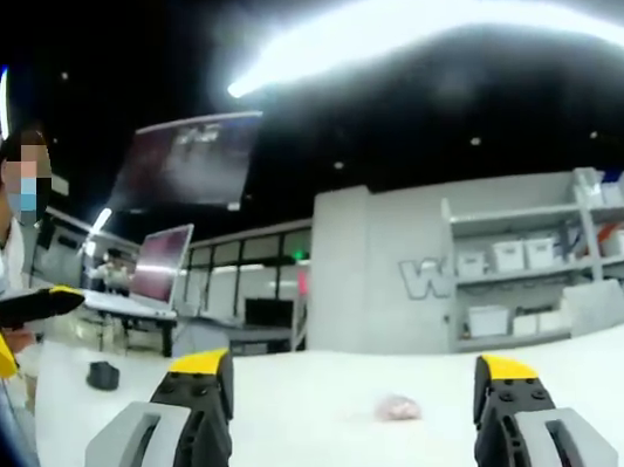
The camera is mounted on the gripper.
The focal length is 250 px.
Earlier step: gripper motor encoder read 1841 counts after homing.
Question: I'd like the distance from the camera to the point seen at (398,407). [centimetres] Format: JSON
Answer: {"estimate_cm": 29.3}

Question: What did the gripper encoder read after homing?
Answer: It read 1841 counts after homing.

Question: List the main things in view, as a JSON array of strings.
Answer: ["gripper fingers", "white tabletop", "small pinkish object", "laptop", "hanging screen", "shelves", "white bins", "ceiling lights", "person in a face mask"]

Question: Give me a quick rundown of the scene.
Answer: It's an indoor workspace with a dark ceiling and bright strip lighting, seen low across a white tabletop. A small pinkish item sits between two gripper fingers, with storage shelves behind on the right. On the left there's a laptop, a screen up high and a person wearing a face mask.

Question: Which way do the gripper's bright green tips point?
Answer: The gripper's tips are yellow and black, not bright green, and they point up in the image.

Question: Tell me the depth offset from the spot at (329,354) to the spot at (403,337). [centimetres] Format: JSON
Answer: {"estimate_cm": 139.9}

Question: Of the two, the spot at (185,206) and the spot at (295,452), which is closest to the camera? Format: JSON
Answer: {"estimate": "spot at (295,452)"}

